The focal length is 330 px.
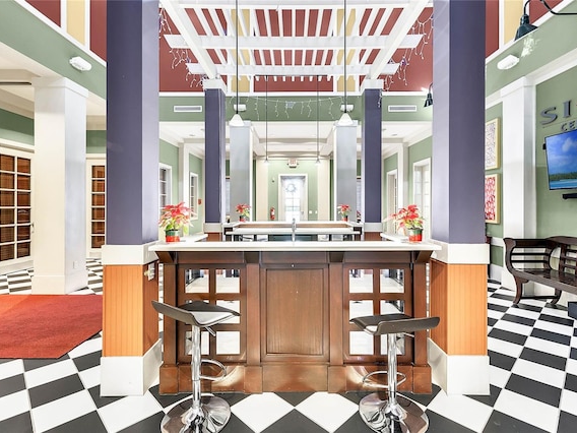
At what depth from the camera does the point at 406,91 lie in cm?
742

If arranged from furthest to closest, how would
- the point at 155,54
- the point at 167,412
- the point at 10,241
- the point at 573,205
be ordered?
the point at 10,241, the point at 573,205, the point at 155,54, the point at 167,412

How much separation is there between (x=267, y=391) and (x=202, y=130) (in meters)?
7.61

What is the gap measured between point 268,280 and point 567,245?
408cm

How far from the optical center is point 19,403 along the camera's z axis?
2395mm

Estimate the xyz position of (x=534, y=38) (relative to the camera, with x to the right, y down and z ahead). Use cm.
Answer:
(340, -246, 457)

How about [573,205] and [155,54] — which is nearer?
[155,54]

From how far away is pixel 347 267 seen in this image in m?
2.57

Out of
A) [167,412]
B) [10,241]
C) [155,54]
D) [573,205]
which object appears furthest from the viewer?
[10,241]

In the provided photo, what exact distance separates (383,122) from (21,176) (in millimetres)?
7768

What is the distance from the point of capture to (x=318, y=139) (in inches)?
384

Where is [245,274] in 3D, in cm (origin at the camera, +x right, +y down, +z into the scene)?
(-33, 45, 257)

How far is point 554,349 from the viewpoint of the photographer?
3.19m

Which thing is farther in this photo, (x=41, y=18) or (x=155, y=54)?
(x=41, y=18)

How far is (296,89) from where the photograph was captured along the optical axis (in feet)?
25.1

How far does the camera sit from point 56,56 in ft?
16.4

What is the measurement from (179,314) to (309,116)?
21.1 feet

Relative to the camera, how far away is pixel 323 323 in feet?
8.44

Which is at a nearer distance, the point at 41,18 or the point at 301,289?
the point at 301,289

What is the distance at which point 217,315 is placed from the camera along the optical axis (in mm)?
2155

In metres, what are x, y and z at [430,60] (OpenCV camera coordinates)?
(3.00, -3.30, 7.03)

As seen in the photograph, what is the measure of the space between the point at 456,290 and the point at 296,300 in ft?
3.97

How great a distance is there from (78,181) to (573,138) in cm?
709
